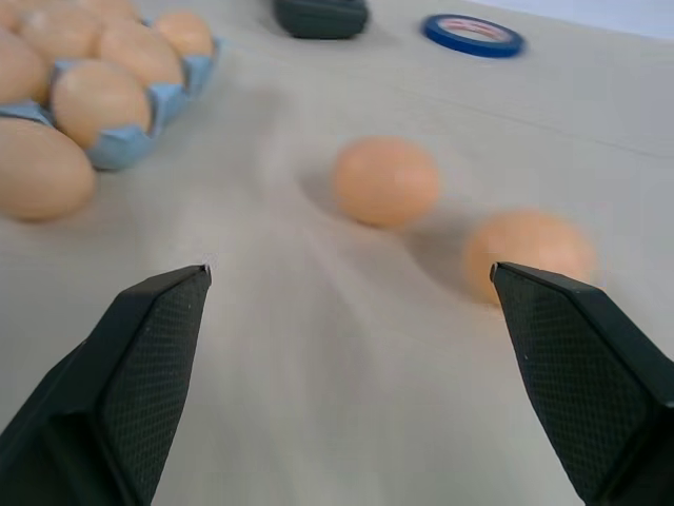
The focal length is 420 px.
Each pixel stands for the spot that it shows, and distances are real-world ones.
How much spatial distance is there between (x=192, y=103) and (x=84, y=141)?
10.2cm

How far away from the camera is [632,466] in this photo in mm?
60

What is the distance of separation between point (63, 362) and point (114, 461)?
0.016 meters

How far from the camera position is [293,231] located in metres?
0.201

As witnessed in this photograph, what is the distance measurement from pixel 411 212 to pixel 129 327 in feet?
0.483

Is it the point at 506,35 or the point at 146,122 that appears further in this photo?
the point at 506,35

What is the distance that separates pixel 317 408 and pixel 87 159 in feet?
0.515

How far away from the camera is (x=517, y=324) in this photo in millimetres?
92

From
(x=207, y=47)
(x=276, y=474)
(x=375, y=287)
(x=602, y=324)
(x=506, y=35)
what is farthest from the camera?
(x=506, y=35)

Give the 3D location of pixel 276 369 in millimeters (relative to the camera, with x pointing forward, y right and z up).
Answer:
(144, -19, -41)

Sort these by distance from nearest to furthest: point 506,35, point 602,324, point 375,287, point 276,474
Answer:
point 602,324 < point 276,474 < point 375,287 < point 506,35

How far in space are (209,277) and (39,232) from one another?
0.131 meters

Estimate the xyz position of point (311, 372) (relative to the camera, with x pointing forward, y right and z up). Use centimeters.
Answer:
(14.5, -0.7, -4.2)

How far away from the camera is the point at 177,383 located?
8.0 cm

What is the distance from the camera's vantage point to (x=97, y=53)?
0.746ft

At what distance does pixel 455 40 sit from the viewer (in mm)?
445

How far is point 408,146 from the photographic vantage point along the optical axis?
0.639 feet

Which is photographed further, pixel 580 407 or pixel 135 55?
pixel 135 55

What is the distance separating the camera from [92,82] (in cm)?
18.6

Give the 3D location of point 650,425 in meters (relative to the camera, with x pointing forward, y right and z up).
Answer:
(0.057, 0.044, -0.024)

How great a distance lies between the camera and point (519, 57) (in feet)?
1.552

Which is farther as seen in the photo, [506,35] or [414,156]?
[506,35]
